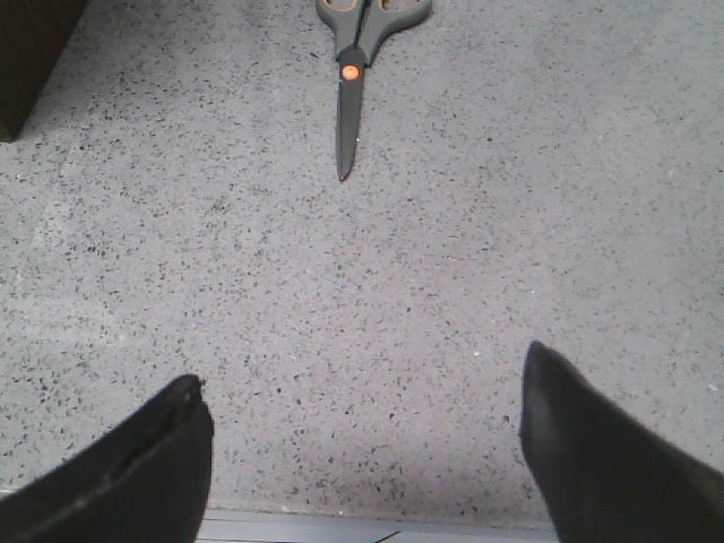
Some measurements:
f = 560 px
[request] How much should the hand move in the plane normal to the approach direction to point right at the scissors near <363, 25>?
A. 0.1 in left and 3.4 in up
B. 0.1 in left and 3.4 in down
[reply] A.
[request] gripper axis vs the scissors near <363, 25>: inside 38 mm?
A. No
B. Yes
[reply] A.
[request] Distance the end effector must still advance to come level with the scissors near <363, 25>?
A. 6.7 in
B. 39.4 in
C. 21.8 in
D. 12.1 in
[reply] D.
